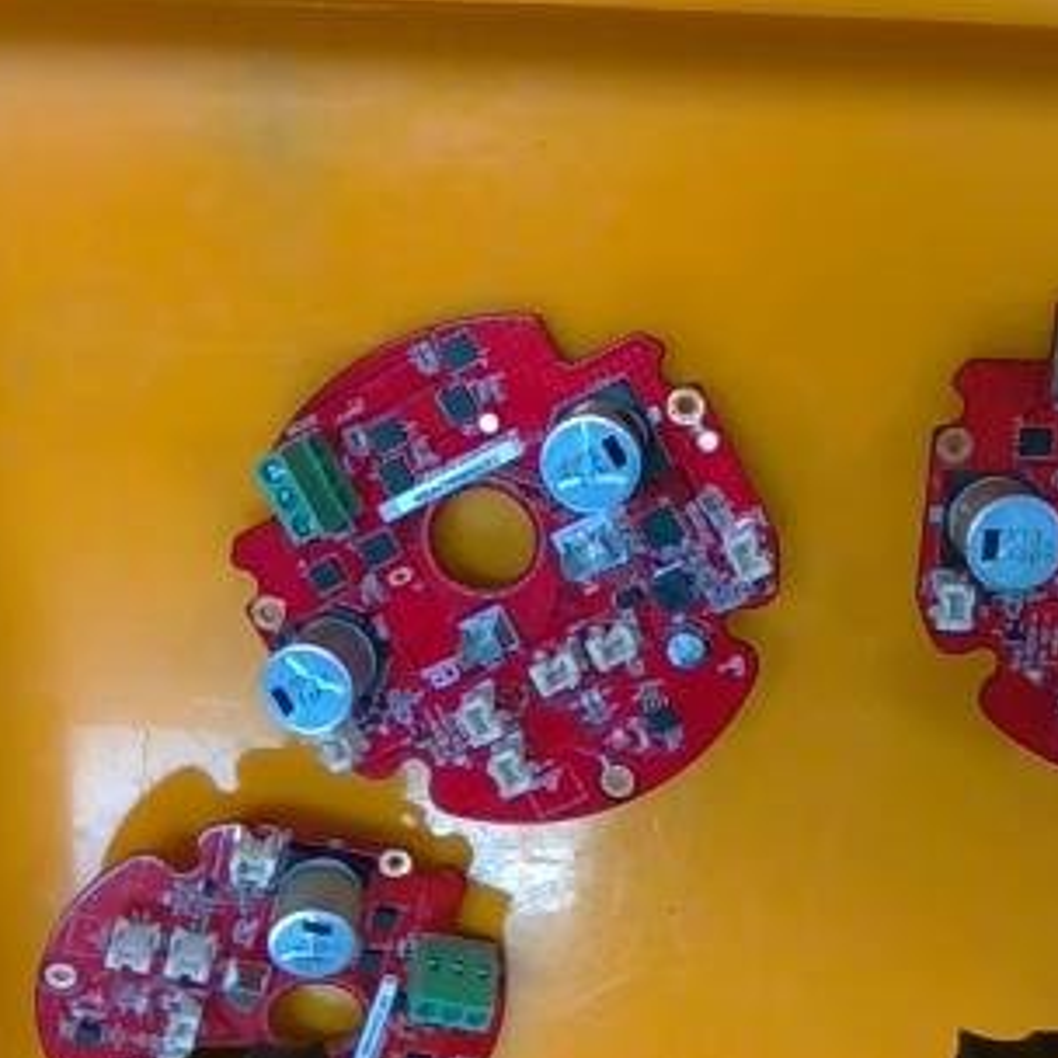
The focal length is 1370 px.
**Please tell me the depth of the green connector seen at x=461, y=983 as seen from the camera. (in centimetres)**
about 26.8 cm

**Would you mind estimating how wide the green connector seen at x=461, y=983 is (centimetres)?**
about 1.6 cm

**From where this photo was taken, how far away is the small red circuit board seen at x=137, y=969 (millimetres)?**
about 262 mm

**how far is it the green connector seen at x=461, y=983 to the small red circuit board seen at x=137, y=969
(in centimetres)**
about 6.2 cm

